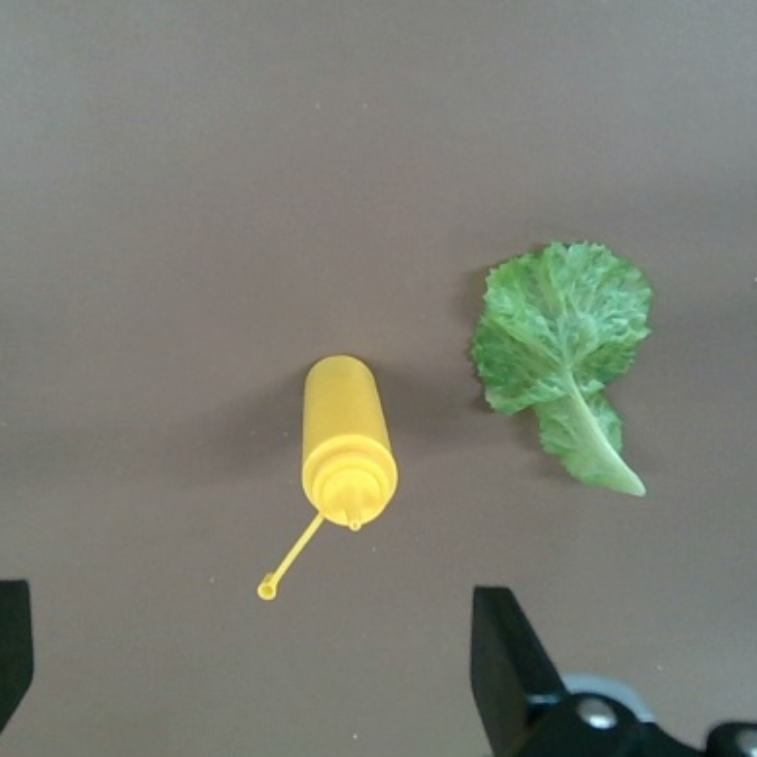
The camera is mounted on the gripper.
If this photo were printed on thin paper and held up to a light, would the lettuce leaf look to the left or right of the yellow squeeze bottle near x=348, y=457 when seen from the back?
Left.

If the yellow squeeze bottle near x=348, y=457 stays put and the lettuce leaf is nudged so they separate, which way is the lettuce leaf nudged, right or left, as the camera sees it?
Right.

